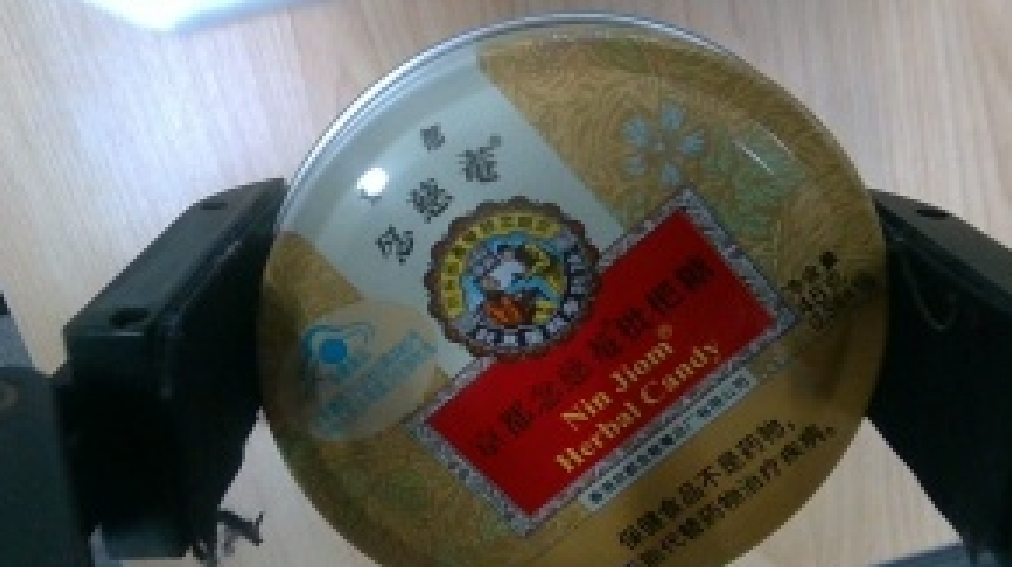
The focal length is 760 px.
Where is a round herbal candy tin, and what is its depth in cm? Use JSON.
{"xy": [576, 309], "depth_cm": 7.9}
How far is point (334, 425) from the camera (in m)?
0.082
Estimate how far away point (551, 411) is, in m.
0.082
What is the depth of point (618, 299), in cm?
7.9
